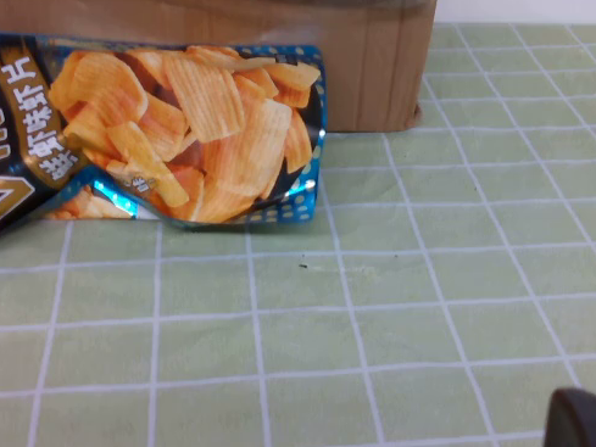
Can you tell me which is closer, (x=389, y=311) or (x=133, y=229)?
(x=389, y=311)

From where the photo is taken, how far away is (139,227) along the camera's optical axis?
41.0 centimetres

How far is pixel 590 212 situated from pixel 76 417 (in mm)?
309

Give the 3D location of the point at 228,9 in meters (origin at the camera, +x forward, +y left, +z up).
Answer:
(0.429, 0.040, 0.123)

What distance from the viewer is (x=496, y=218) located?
1.416 ft

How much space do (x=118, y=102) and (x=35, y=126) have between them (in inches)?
1.70

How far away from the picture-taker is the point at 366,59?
0.455 m

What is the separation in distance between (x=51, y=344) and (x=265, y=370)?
10.0 centimetres

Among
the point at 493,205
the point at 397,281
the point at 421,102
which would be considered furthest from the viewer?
the point at 421,102

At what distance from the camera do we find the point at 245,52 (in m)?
0.435

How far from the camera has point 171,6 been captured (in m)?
0.427

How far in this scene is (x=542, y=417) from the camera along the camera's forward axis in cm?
32.6

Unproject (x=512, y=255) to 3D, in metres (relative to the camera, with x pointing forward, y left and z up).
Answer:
(0.407, -0.118, -0.018)

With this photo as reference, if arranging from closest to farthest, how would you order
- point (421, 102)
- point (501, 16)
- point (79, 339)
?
point (79, 339)
point (421, 102)
point (501, 16)

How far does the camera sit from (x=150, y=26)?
1.427 feet

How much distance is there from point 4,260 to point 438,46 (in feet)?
1.230

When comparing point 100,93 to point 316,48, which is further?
point 316,48

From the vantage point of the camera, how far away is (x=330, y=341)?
0.353 m

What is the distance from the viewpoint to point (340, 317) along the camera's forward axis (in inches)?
14.38

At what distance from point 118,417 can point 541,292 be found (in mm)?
221

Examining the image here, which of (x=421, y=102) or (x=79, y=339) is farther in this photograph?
(x=421, y=102)

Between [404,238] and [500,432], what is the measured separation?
0.129 metres

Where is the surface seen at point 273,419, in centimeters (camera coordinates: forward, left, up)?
(31.8, 1.1, -8.5)
